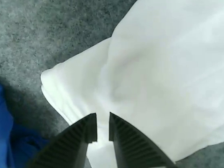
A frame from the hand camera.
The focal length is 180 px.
How much distance separates the camera from point (3, 115)? Say it as you would aloud. -> One hundred forty-seven millimetres.
Is the camera closer to point (72, 163) than to the white shirt at pixel (160, 63)? -> Yes.
quick q: point (54, 90) under 99 millimetres from the cam? -> No.
What depth does the camera see point (57, 79) at? Say it as you would aloud. -> One hundred sixty-six millimetres.
